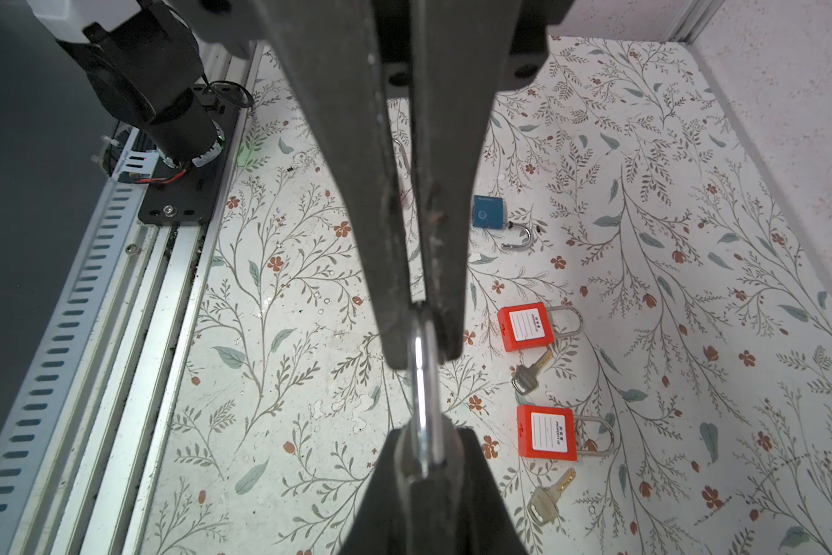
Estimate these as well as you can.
In the camera picture, the jaws need to travel toward the shackle by going up.
The lateral offset of the pale-headed key at (x=546, y=497) from the gripper fingertips is 3.9 inches right.
The hand is nearer to either the dark-headed key at (x=529, y=376) or the blue padlock, and that one is the dark-headed key.
The horizontal offset in the image from the tool tip to the slotted aluminium rail is 12.6 inches left.
The remaining forward travel before the fingers are even with the slotted aluminium rail is 6.1 inches.
Depth-wise, along the approach, the table cover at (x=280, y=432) lies in front of the fingers by 5.3 inches.
